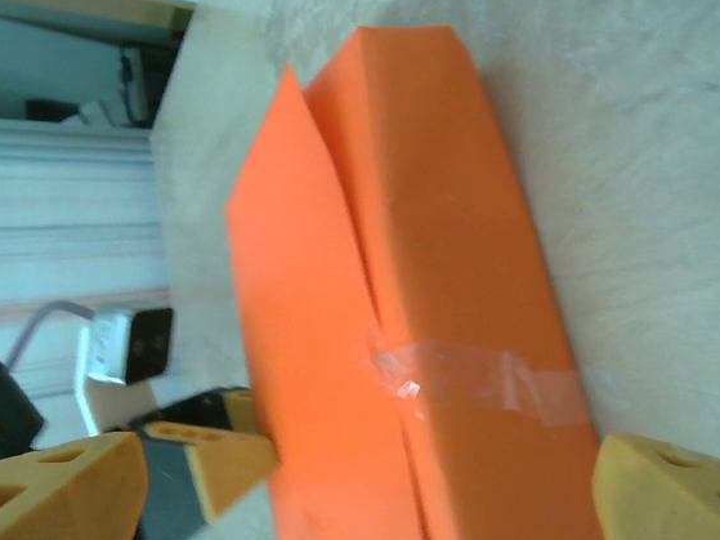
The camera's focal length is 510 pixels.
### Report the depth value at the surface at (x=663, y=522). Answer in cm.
7.1

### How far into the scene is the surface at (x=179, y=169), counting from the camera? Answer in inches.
25.4

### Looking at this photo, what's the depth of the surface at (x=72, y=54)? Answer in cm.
281.3

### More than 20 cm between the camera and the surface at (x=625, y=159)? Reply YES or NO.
NO

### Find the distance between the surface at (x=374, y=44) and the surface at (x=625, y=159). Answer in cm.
9.2

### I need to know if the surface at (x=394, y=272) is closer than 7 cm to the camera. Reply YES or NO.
NO

